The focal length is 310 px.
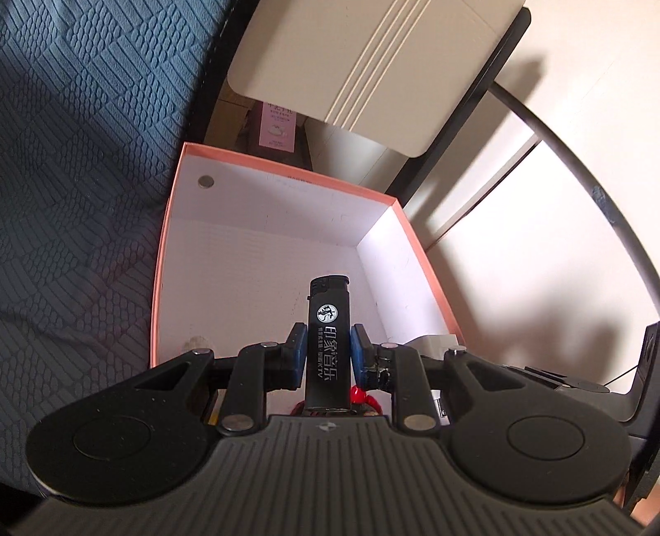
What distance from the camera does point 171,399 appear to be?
6.3 centimetres

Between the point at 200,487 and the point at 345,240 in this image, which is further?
the point at 345,240

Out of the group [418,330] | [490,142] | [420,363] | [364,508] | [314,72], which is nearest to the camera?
[364,508]

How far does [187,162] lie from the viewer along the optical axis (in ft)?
1.036

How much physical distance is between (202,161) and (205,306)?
17.1 centimetres

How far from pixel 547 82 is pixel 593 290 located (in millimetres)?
384

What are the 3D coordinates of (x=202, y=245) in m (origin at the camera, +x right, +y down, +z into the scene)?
(-0.168, -0.022, 0.383)

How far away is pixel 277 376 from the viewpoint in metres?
0.098

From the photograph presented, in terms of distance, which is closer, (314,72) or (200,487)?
(200,487)

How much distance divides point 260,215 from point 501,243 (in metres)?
0.388

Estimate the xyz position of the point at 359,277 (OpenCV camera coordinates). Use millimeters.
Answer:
(46, 25, 486)

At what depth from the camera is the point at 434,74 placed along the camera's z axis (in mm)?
343

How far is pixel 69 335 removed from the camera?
0.736 ft

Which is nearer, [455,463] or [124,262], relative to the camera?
[455,463]

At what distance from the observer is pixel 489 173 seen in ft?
1.598

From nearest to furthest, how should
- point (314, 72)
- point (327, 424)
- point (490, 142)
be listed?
point (327, 424)
point (314, 72)
point (490, 142)

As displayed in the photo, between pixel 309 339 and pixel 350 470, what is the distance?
3.49 inches

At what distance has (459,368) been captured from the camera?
8.3 cm

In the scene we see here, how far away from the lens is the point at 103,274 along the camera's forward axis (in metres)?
0.282

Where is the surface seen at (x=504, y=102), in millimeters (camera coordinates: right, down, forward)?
(329, -300, 461)

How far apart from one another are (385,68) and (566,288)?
1.282 ft

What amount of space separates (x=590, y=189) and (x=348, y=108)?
371 millimetres

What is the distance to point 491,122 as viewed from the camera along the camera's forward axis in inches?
18.99
